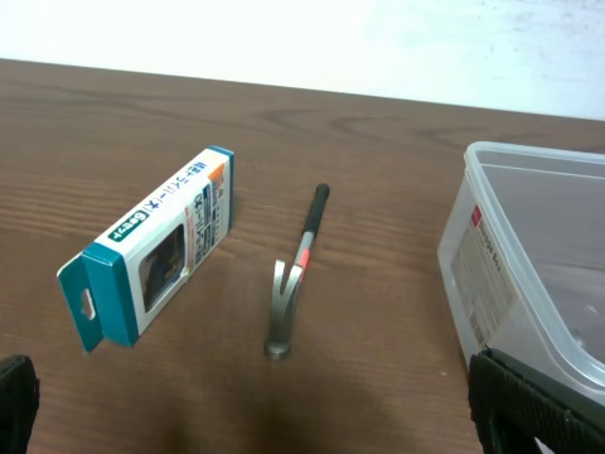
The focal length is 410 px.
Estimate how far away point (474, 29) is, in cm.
51.8
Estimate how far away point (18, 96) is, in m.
0.521
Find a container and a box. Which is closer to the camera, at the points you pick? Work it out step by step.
Container: pixel (553, 251), depth ~ 33.4 cm
Box: pixel (121, 279), depth ~ 22.4 cm
Comparison: 22.4 < 33.4
Closer to the camera: box
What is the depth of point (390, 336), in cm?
28.3
